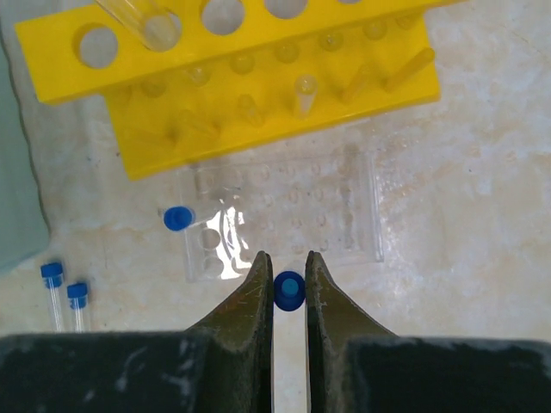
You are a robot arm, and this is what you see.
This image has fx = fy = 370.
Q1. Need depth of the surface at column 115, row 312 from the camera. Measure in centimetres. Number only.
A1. 29.1

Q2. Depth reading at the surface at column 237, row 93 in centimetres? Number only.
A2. 26.1

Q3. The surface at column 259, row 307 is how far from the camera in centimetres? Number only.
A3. 9.2

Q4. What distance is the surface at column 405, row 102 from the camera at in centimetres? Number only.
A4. 25.9

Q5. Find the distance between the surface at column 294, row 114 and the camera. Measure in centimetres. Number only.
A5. 25.3

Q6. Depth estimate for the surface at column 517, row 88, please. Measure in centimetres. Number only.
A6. 26.5

